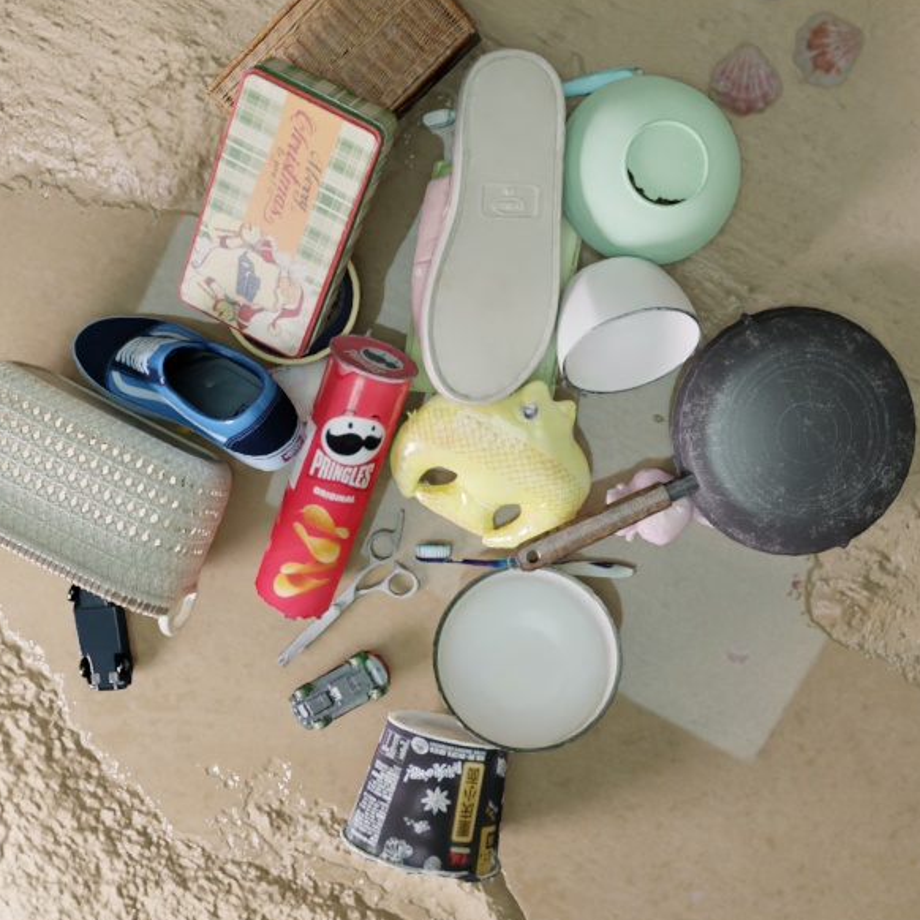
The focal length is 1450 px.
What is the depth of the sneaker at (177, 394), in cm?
114.4
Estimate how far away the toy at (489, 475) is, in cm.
117.7
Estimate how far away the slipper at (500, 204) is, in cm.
112.1
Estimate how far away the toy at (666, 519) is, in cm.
119.2
